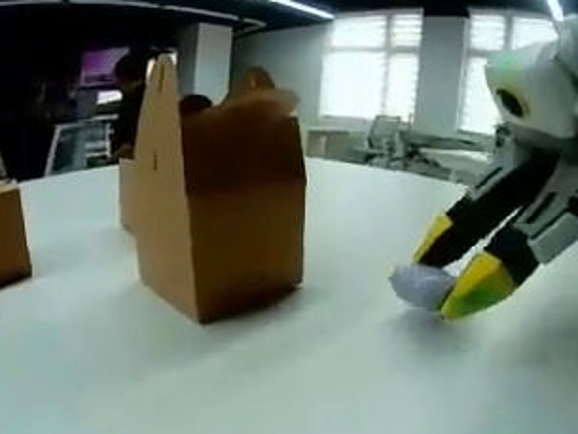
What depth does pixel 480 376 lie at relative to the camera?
195 mm

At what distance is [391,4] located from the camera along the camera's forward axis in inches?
186.87

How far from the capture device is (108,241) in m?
0.413

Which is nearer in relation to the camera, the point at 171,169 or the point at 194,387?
the point at 194,387

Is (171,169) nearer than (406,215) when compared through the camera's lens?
Yes

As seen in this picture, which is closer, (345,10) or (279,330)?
(279,330)

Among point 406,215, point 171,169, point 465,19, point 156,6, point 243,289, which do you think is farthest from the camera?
point 156,6

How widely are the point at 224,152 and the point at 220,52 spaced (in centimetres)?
651.2

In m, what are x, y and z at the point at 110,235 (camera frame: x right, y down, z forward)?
(-0.206, 0.016, 0.429)

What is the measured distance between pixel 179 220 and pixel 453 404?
188 millimetres

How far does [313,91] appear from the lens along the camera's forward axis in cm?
576.2

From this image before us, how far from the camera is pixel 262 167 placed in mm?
260

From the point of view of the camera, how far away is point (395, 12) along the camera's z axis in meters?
4.801

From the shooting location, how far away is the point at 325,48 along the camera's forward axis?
218.84 inches

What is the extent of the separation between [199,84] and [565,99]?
249.29 inches

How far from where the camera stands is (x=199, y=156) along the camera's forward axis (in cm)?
22.8

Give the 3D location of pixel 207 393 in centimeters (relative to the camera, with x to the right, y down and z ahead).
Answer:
(-4.2, 8.6, 18.3)

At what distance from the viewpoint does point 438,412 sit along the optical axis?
0.168 m

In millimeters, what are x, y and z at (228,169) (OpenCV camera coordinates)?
(-37, -29, 242)

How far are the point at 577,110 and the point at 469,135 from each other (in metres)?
4.743

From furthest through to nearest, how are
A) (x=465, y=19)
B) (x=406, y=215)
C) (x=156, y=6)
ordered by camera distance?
(x=156, y=6) > (x=465, y=19) > (x=406, y=215)

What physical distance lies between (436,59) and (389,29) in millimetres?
833

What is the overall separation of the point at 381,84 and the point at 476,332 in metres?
5.277
